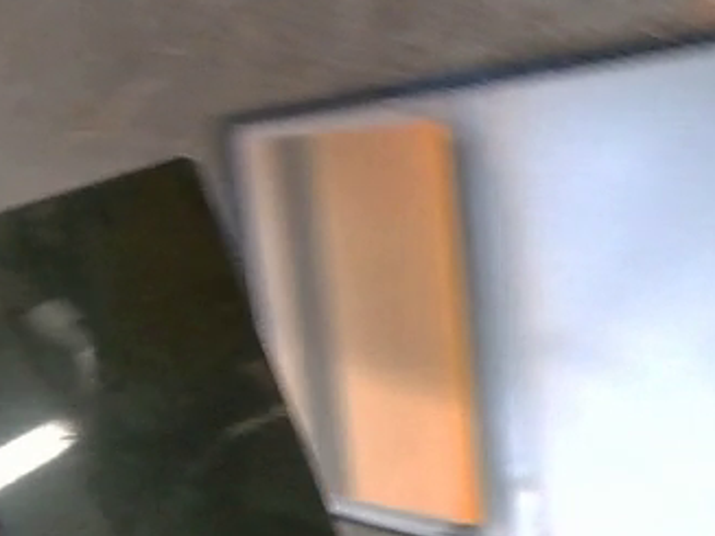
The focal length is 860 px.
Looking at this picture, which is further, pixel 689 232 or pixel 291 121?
pixel 291 121

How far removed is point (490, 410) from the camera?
173mm

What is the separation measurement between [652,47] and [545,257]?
43 millimetres

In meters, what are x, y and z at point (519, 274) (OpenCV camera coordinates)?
(0.031, 0.001, 0.163)

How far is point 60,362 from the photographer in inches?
5.19

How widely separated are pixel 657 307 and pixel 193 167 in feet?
0.265

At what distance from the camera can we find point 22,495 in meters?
0.137

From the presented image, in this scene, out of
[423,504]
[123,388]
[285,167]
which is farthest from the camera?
[285,167]

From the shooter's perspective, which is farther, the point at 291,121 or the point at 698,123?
the point at 291,121

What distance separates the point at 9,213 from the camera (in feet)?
0.412

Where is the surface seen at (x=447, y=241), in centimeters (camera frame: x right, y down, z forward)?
(1.8, -0.5, 17.2)

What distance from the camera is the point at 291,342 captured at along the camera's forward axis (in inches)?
8.28

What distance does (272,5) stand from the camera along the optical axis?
206 millimetres

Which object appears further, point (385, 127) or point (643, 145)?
point (385, 127)

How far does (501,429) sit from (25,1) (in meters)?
0.202

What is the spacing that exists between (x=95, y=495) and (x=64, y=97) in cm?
16.6

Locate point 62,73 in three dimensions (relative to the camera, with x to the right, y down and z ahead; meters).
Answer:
(-0.088, -0.059, 0.269)

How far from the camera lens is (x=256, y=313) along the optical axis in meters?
0.136

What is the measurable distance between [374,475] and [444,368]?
3.6 centimetres

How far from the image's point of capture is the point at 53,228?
12.7 cm

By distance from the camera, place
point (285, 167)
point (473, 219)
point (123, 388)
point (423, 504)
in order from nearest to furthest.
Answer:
point (123, 388) < point (473, 219) < point (423, 504) < point (285, 167)

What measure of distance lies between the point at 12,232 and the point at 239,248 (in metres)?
0.105

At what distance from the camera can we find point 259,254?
0.226 m
